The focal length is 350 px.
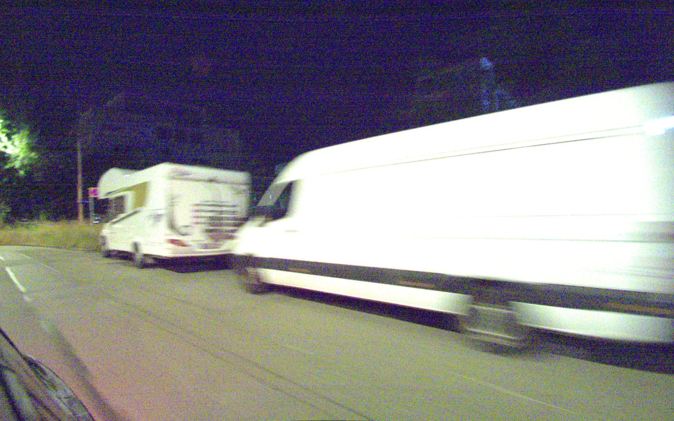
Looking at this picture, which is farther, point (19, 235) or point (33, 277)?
point (19, 235)

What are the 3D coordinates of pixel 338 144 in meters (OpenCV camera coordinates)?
(0.10, -0.99, 5.46)

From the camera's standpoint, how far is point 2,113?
2341 cm

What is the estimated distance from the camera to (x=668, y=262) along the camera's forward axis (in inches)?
110

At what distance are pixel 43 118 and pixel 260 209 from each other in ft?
93.1

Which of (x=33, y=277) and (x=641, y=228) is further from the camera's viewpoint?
(x=33, y=277)

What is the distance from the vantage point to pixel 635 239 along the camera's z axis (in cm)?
294

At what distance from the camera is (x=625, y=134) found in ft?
10.1

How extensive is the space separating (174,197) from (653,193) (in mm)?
8710

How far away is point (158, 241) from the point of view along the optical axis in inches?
348

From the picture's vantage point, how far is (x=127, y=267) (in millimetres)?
9829

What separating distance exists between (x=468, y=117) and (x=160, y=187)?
759 centimetres

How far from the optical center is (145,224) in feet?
31.3

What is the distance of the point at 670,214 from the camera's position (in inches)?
111

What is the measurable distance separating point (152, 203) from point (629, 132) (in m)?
9.55

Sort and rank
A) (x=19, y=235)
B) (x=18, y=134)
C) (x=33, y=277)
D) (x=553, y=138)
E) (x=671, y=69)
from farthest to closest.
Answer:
1. (x=18, y=134)
2. (x=19, y=235)
3. (x=33, y=277)
4. (x=553, y=138)
5. (x=671, y=69)

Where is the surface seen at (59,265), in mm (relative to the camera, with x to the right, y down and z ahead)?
(-8067, 1603, 10370)

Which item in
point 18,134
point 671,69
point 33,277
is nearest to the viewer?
point 671,69

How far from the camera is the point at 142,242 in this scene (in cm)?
956

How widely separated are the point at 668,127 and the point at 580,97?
718 mm

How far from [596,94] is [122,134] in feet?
181

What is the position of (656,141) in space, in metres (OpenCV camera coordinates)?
(2.73, -0.55, 2.94)

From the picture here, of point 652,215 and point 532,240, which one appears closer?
point 652,215
